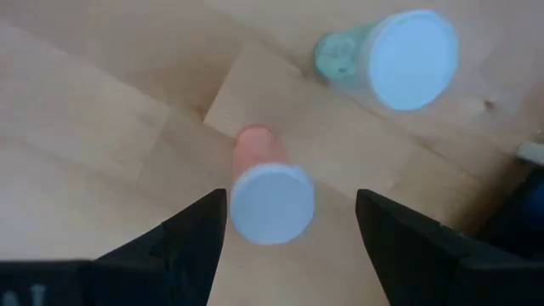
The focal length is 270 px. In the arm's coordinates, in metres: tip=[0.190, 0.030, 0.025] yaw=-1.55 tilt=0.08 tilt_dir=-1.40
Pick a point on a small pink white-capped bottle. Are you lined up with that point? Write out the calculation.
Small pink white-capped bottle: at (268, 191)
Going straight down, the gripper lands at: (298, 195)
Gap right in the picture ≈ -0.014 m
Gap up in the picture ≈ 0.014 m
Picture right, in the arm's axes = (cos(yaw), sin(yaw)) = (cos(-1.55), sin(-1.55)) = (0.021, -1.000)
Picture up, in the arm's axes = (-sin(yaw), cos(yaw)) = (1.000, 0.021)
Move = gap right × picture right + gap up × picture up = -0.014 × (0.021, -1.000) + 0.014 × (1.000, 0.021) = (0.014, 0.014) m
Goal = tip + move = (0.190, 0.030) + (0.014, 0.014) = (0.204, 0.044) m
Length of the move = √(0.014² + 0.014²) = 0.01980 m
Lined up (within 0.02 m)? 0.01980 < 0.02, so yes
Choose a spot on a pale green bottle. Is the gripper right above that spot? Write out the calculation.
Pale green bottle: at (387, 58)
Going straight down, the gripper lands at: (298, 195)
Gap right in the picture ≈ 0.016 m
Gap up in the picture ≈ 0.053 m
Picture right, in the arm's axes = (cos(yaw), sin(yaw)) = (cos(-1.55), sin(-1.55)) = (0.021, -1.000)
Picture up, in the arm's axes = (-sin(yaw), cos(yaw)) = (1.000, 0.021)
Move = gap right × picture right + gap up × picture up = 0.016 × (0.021, -1.000) + 0.053 × (1.000, 0.021) = (0.053, -0.015) m
Goal = tip + move = (0.190, 0.030) + (0.053, -0.015) = (0.243, 0.015) m
Length of the move = √(0.053² + (-0.015)²) = 0.055 m
Lined up (within 0.02 m)? 0.055 ≥ 0.02, so no
